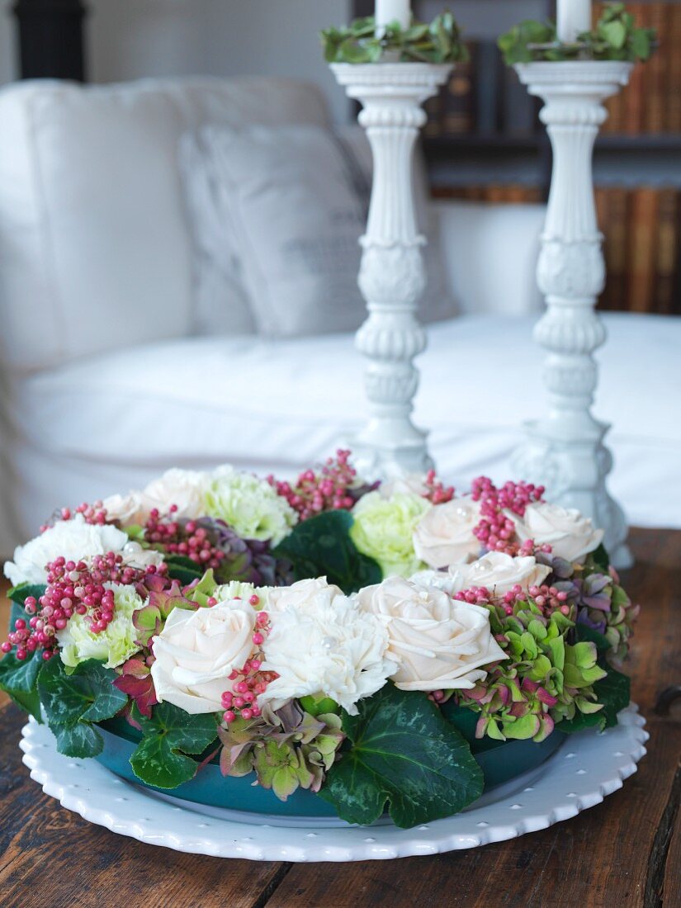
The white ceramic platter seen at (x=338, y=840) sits 114.8 cm from the camera.
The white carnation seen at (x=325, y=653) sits 111.3 cm from the camera.
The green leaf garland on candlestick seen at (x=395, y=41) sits 166.1 cm from the camera.
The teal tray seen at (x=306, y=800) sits 115.8 cm from the camera.
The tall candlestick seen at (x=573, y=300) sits 176.1 cm from the camera.
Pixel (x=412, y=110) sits 170.2 cm from the camera.
